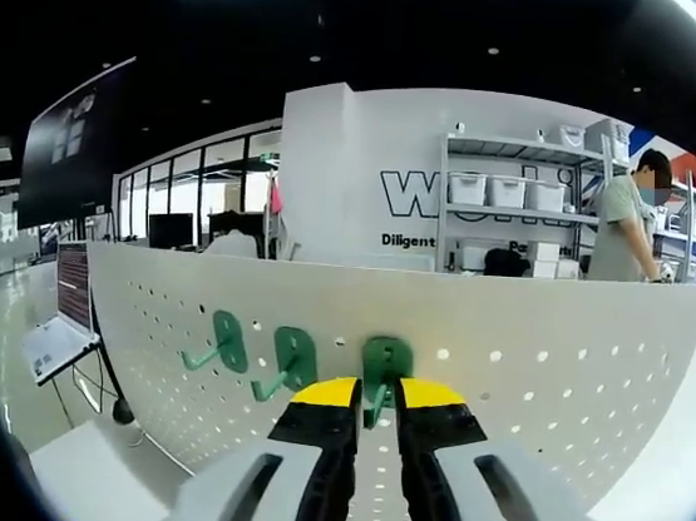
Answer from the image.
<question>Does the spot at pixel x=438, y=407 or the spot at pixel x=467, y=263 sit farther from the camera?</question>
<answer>the spot at pixel x=467, y=263</answer>
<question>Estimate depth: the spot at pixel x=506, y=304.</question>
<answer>10 cm</answer>
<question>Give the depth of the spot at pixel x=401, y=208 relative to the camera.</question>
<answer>253 cm</answer>
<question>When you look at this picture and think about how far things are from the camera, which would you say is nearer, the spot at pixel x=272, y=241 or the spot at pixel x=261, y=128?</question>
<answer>the spot at pixel x=272, y=241</answer>
